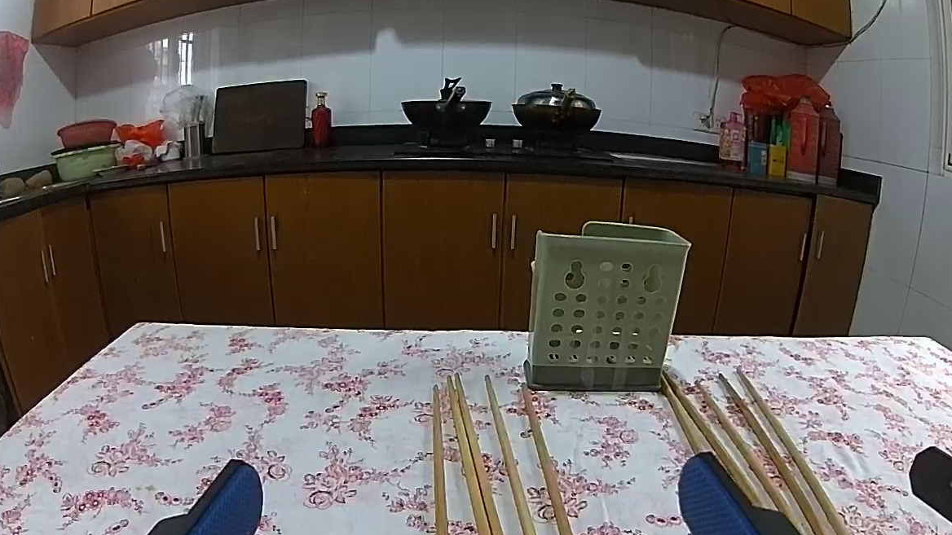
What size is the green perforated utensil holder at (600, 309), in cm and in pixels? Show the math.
True span ≈ 15.6 cm
Edges: (598, 391), (615, 222)
Span in pixels = √((615 - 598)² + (391 - 222)²) = 170 px
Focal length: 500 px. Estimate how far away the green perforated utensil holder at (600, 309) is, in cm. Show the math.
Depth = focal length × true span / span in pixels = 500 × 15.6 / 170 = 45.9 cm
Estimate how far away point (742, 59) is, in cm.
184.5
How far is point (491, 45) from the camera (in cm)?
183.1
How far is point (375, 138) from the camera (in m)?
1.943
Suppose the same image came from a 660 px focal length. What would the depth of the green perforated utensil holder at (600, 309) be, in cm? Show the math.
Depth = focal length × true span / span in pixels = 660 × 15.6 / 170 = 60.6 cm
